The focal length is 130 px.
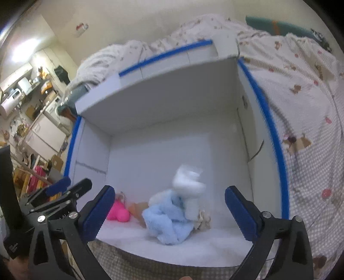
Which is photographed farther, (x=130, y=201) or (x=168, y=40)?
(x=168, y=40)

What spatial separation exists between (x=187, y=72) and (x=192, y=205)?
180mm

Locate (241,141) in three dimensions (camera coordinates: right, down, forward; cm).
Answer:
(12.5, -1.4, 21.1)

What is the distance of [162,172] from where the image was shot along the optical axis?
251 mm

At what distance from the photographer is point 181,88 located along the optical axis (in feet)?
0.654

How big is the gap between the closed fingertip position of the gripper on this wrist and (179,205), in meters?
0.033

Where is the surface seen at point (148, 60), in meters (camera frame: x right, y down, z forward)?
(-0.073, -0.293, 0.363)

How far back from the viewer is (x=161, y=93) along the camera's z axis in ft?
0.695

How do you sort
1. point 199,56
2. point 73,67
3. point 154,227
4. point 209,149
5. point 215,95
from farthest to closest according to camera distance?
point 73,67
point 199,56
point 209,149
point 215,95
point 154,227

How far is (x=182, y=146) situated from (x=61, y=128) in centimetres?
296.3

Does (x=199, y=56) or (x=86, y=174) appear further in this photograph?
(x=199, y=56)

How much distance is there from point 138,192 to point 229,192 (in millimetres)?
203

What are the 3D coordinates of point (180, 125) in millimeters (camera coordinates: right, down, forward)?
(19, -49, 274)

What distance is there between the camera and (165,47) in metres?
0.828

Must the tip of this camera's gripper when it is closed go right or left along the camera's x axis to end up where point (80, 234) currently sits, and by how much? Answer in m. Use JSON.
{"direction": "left", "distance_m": 0.051}

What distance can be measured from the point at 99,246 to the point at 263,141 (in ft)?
1.180

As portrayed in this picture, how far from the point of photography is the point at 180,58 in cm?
33.5

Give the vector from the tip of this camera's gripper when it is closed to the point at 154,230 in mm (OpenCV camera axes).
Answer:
(-20, 58, 4)

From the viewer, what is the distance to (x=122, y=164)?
300mm

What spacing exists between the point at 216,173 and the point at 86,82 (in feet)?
2.394

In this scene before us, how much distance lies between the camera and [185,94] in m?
0.211

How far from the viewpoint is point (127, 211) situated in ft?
0.760

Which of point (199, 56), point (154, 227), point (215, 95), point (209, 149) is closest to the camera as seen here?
point (154, 227)

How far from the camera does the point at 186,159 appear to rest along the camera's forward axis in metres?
0.242

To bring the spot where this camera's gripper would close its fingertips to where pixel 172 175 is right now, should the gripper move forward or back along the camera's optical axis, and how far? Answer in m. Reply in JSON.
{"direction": "forward", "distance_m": 0.112}

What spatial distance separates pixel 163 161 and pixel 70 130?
814mm

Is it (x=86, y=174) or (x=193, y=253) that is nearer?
(x=193, y=253)
